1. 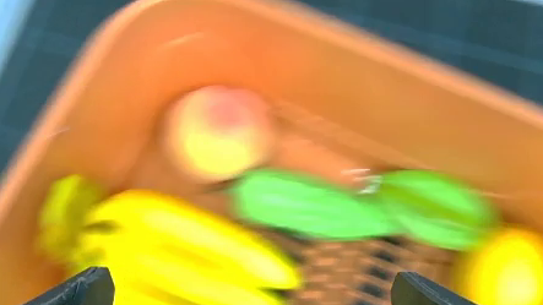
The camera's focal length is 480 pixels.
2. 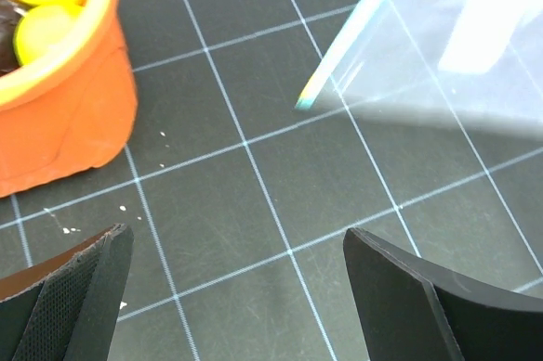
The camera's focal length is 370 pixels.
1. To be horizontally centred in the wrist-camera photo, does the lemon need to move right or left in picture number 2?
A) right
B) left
A) right
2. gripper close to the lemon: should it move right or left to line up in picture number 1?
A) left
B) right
B) right
